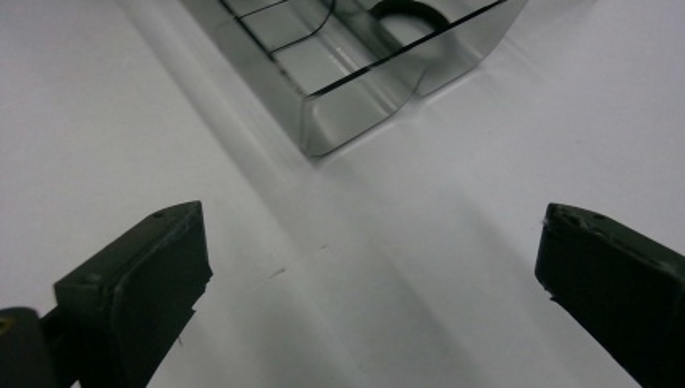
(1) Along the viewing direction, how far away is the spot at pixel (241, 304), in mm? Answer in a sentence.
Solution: Relative to the camera, the spot at pixel (241, 304) sits at a depth of 121 mm.
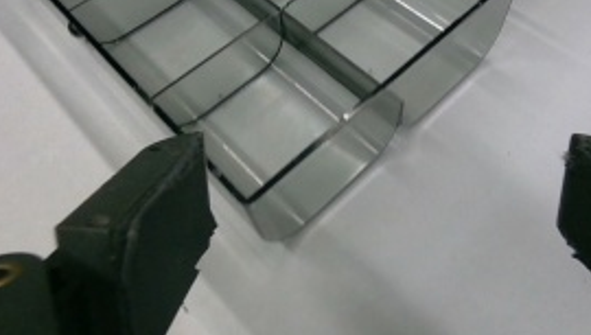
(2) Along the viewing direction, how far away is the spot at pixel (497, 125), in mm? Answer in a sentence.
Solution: Relative to the camera, the spot at pixel (497, 125) sits at a depth of 172 mm.
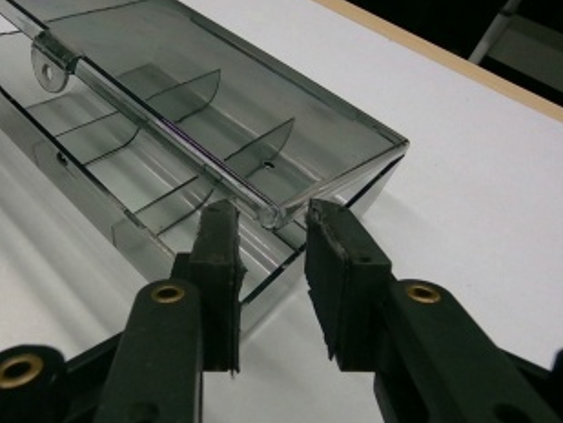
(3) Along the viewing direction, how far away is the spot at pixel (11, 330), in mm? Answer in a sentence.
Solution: Relative to the camera, the spot at pixel (11, 330) sits at a depth of 136 mm.
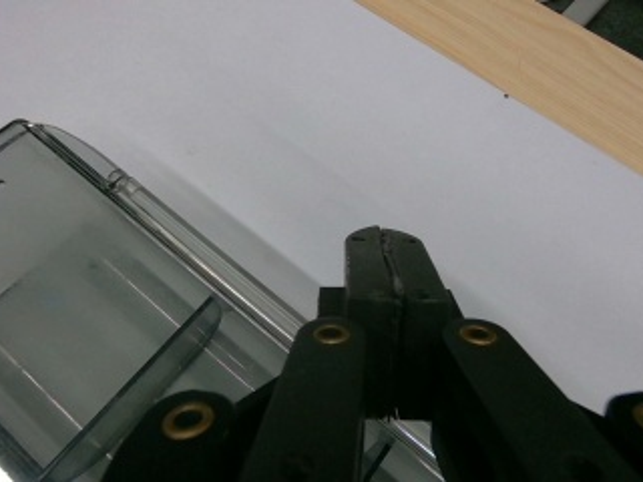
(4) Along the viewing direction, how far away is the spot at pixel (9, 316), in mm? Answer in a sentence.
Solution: Relative to the camera, the spot at pixel (9, 316) sits at a depth of 138 mm.
